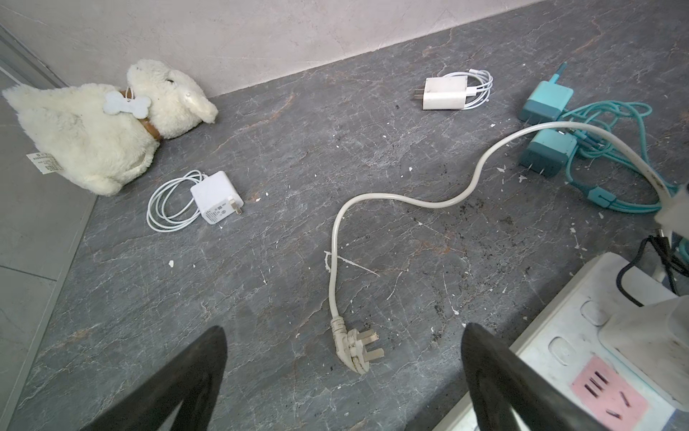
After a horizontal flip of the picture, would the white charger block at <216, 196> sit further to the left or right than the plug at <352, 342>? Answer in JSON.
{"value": "right"}

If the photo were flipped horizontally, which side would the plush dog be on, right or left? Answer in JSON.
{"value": "right"}

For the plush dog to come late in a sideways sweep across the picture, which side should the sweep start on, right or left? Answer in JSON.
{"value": "right"}

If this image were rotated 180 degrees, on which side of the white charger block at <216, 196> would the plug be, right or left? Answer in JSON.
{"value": "left"}

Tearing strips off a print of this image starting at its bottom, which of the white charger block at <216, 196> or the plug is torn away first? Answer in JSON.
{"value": "the plug"}

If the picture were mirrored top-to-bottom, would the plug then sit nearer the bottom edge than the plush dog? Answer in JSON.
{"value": "no"}

